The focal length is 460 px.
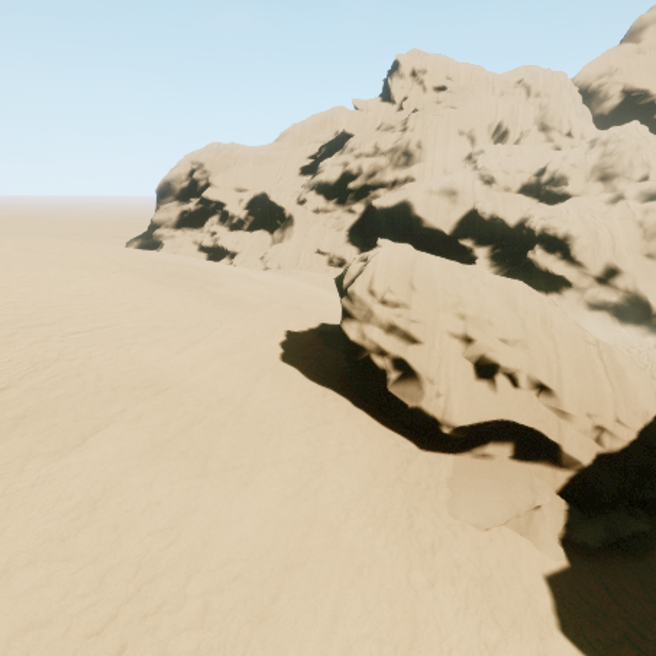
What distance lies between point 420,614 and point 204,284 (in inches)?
682

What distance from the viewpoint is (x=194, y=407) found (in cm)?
1026

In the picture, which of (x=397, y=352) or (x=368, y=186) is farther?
(x=368, y=186)

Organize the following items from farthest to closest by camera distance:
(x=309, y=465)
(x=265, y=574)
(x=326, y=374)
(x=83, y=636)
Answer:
(x=326, y=374), (x=309, y=465), (x=265, y=574), (x=83, y=636)

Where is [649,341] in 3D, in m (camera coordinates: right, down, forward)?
(16.72, 0.72, 23.62)

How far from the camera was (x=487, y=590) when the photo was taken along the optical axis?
754 cm

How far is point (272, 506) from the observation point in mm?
8037

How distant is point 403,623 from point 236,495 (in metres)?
3.36

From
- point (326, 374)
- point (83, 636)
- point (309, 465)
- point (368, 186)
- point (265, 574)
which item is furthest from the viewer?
point (368, 186)

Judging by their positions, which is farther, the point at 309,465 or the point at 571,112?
the point at 571,112

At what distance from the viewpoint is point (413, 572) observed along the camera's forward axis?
297 inches

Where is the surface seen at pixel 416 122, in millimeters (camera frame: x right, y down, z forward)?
(9433, -21711, 50142)

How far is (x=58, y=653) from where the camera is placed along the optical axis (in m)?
5.10

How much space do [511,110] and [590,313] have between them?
33.9 m

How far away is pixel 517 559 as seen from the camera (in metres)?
8.43

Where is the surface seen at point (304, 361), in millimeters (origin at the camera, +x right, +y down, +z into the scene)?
(-746, 1121, 15129)

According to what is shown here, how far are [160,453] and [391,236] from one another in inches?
1657

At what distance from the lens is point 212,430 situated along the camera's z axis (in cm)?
963

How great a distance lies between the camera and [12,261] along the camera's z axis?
705 inches

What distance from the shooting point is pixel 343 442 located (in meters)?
10.8

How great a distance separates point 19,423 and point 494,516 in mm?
9164

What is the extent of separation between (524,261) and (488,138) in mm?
25372

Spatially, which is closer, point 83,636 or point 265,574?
point 83,636
